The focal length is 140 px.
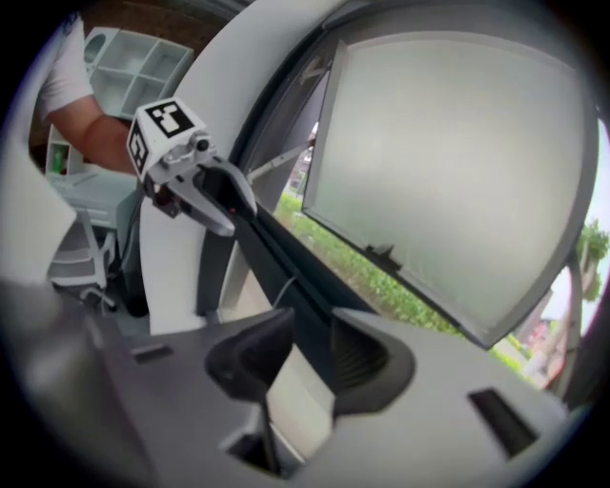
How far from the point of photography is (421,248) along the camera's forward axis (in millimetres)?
327

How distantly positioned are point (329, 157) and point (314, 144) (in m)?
0.08

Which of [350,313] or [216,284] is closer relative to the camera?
[350,313]

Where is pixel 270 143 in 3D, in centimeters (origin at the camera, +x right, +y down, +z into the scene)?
(-12.9, -33.1, 42.9)

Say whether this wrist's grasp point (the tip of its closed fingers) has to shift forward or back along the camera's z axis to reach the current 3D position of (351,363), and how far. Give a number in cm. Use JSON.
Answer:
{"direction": "back", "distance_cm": 3.4}

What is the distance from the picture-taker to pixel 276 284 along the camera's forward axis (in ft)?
0.68

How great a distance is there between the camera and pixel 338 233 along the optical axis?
1.659 ft

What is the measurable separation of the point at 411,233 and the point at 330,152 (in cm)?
41.1

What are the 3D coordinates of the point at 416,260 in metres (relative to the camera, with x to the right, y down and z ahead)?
(0.300, 0.057, 0.342)

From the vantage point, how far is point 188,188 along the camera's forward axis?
0.428 feet

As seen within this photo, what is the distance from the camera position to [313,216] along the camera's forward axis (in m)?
0.59

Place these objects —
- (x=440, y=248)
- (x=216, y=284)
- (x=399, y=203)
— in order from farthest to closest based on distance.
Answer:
(x=216, y=284)
(x=399, y=203)
(x=440, y=248)

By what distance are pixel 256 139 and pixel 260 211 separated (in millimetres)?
285

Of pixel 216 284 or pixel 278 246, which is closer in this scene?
pixel 278 246

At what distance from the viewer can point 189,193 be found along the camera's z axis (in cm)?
12.9

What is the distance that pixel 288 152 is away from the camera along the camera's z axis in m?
0.47

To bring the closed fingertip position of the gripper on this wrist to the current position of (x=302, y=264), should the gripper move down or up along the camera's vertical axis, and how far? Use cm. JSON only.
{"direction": "up", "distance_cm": 2.3}

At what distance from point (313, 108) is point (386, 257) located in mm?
616

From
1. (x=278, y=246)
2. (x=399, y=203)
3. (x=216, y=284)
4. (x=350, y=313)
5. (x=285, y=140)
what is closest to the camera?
(x=350, y=313)

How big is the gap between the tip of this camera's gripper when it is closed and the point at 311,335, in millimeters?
80

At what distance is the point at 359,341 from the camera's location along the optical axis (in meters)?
0.07

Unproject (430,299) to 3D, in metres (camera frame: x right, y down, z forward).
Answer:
(0.314, 0.153, 0.287)

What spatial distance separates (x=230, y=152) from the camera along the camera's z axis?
1.335 feet

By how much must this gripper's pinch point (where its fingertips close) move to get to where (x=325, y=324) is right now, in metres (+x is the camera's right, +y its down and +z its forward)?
(0.026, 0.038, 0.035)

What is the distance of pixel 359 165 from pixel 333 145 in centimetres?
15.0

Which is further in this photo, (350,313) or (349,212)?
(349,212)

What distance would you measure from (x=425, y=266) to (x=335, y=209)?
363mm
